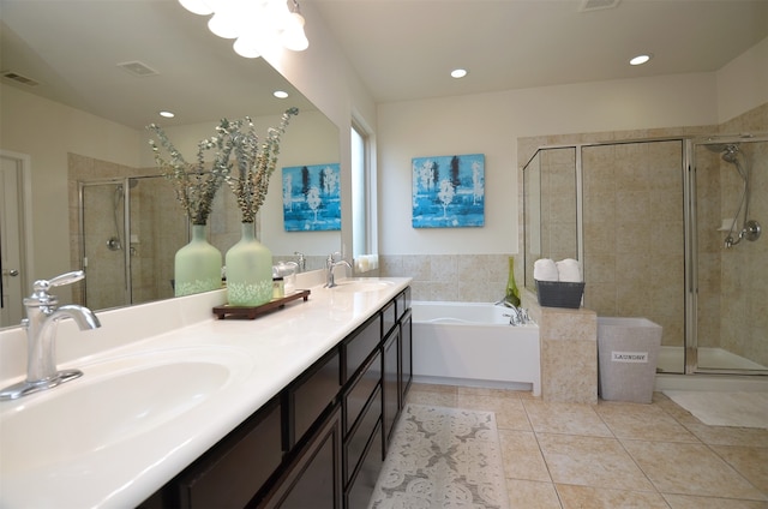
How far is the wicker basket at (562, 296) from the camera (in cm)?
231.6
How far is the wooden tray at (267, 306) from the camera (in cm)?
114.2
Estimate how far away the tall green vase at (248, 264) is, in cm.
118.9
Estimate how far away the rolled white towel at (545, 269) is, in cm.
237.7
